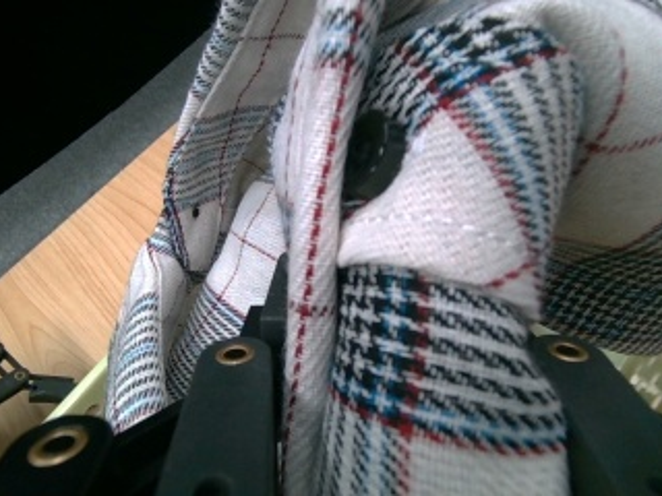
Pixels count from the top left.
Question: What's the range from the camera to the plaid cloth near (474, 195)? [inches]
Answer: 2.3 in.

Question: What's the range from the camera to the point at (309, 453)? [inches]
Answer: 2.7 in.

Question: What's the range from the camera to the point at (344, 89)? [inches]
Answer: 2.5 in.

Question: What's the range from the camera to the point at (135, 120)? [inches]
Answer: 51.1 in.

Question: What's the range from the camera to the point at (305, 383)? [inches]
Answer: 2.7 in.

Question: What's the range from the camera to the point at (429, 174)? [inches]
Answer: 2.4 in.

